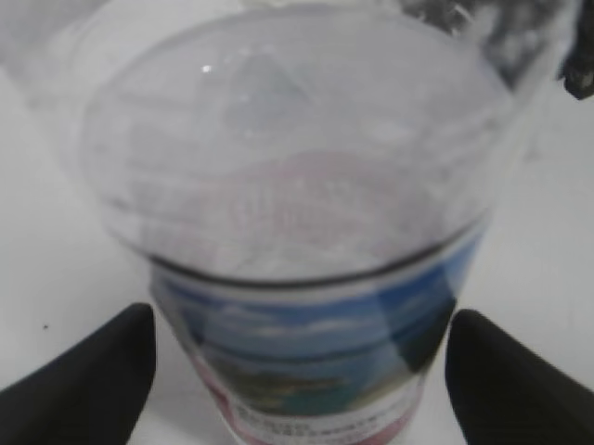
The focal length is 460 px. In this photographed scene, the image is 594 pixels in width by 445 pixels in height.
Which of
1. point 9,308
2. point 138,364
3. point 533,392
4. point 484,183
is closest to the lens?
point 533,392

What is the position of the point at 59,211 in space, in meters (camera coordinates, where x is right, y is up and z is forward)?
(-0.114, -0.002, 0.221)

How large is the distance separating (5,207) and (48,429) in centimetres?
19.0

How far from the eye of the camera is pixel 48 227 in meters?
0.214

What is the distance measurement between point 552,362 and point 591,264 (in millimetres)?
48

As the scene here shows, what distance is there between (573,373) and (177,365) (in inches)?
5.30

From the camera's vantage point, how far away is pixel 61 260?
201mm

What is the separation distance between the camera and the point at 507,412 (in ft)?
0.297

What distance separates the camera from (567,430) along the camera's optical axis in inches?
2.81

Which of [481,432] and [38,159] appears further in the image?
[38,159]

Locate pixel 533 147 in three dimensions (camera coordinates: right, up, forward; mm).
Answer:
(118, 30, 229)

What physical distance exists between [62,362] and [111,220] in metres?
0.145

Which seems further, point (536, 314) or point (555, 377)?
point (536, 314)

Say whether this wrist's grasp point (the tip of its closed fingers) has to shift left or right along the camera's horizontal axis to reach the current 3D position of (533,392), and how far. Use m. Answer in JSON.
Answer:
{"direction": "right", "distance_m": 0.040}

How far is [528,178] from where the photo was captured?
0.214 metres

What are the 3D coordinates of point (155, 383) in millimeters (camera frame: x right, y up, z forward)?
(-50, -62, 162)

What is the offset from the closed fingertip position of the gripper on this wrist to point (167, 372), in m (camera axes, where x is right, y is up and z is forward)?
(-0.049, -0.027, 0.045)

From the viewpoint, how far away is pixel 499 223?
197 millimetres

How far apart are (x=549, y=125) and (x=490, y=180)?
1.81 inches

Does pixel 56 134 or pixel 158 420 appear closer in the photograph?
pixel 158 420

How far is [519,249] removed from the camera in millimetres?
187

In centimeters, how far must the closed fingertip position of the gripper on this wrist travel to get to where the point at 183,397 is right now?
6.7

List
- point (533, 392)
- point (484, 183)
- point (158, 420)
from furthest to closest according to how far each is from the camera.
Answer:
point (484, 183) > point (158, 420) > point (533, 392)

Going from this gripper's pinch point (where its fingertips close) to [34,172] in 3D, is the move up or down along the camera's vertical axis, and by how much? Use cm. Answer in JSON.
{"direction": "up", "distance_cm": 5.0}

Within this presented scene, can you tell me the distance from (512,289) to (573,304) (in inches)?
0.80

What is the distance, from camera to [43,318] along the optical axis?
182mm

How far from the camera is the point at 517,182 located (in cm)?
21.3
